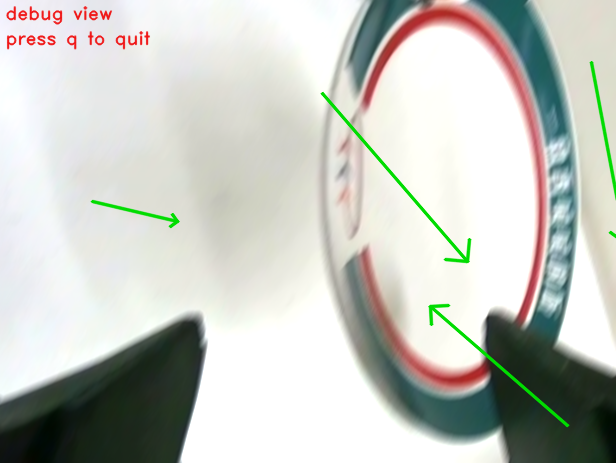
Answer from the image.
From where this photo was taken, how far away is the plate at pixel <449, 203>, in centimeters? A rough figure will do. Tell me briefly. Somewhere near 18 cm.
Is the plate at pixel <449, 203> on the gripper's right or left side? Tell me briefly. Going by the photo, right.
